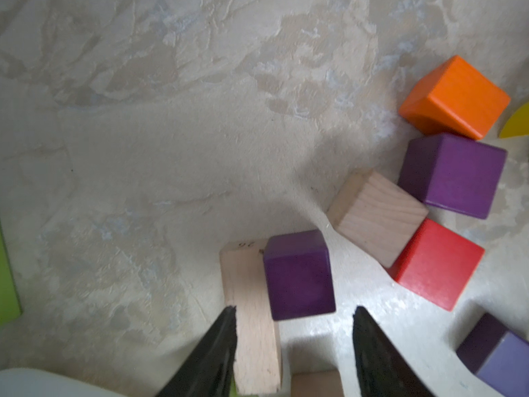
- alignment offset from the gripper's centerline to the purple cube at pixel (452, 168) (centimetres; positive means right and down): (+7, -5)
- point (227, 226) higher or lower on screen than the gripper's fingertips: higher
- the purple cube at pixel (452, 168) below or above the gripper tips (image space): above
